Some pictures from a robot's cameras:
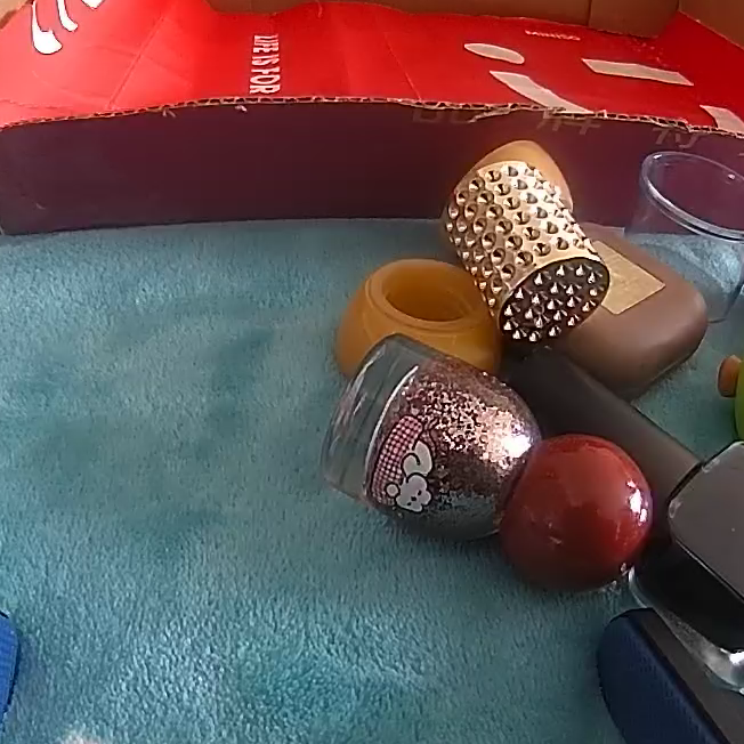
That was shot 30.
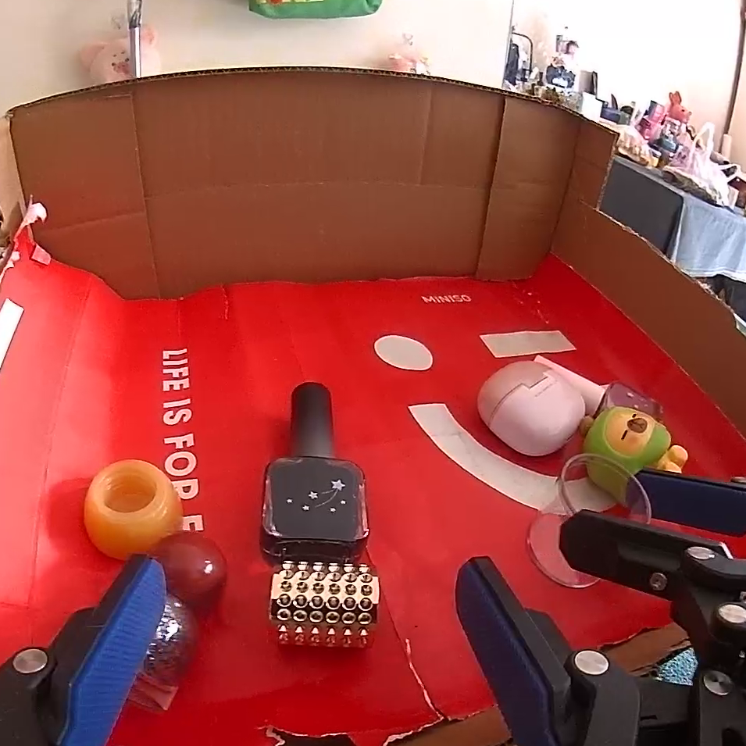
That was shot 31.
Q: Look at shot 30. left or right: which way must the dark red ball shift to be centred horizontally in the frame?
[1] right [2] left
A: [2]
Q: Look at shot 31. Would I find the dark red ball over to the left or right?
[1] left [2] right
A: [1]
